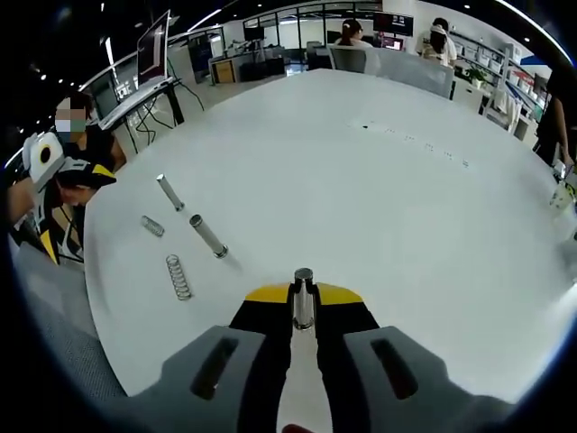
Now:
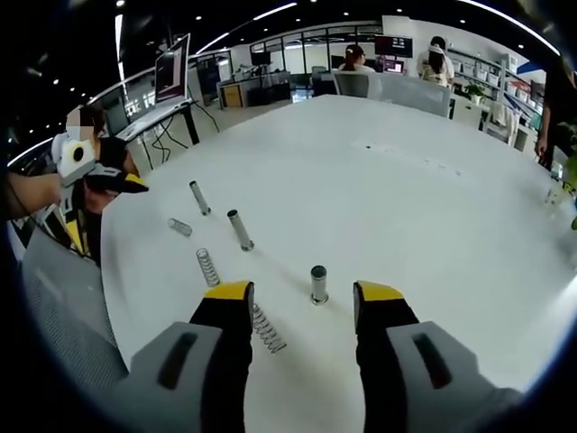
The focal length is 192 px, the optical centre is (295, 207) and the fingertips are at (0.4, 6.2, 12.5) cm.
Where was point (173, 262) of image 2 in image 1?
[146, 268]
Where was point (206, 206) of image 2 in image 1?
[179, 200]
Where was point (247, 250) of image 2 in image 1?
[220, 256]
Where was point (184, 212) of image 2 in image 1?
[158, 208]
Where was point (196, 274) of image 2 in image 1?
[168, 283]
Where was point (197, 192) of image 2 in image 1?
[167, 187]
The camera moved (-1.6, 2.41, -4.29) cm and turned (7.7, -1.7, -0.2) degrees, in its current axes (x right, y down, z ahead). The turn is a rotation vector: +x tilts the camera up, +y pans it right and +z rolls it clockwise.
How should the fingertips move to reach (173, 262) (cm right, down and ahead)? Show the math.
Match in image 1: (146, 268)
Lens distortion: too large to triangulate
Estimated depth ≈ 21.5 cm
Right of the camera ≈ -16.7 cm
Down from the camera ≈ 7.4 cm
From the fingertips = (right, down, depth) − fingertips = (-16.7, 7.4, 21.5) − (0.4, 6.2, 12.5) = (-17.1, 1.2, 9.0) cm
Between the fingers? no
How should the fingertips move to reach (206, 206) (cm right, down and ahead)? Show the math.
Match in image 1: (179, 200)
Lens distortion: too large to triangulate
Estimated depth ≈ 28.4 cm
Right of the camera ≈ -14.3 cm
Down from the camera ≈ -0.3 cm
From the fingertips = (right, down, depth) − fingertips = (-14.3, -0.3, 28.4) − (0.4, 6.2, 12.5) = (-14.7, -6.5, 15.9) cm
Between the fingers? no
